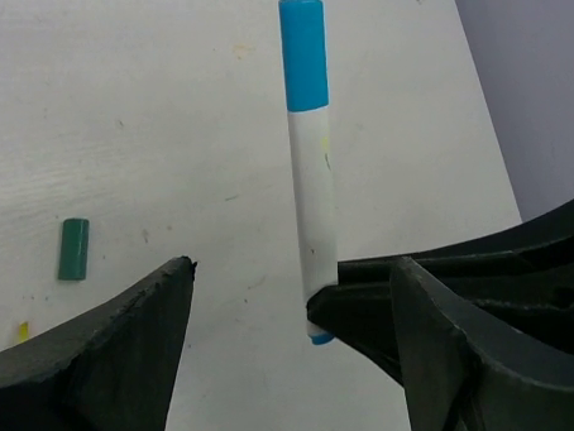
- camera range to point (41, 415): 7.1 cm.
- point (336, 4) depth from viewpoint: 42.3 cm.
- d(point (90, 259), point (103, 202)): 3.1 cm.
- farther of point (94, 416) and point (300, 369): Point (300, 369).
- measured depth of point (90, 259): 26.4 cm.
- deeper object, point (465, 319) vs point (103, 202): Point (103, 202).
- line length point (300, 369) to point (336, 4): 30.5 cm.
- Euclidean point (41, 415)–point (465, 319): 7.3 cm.
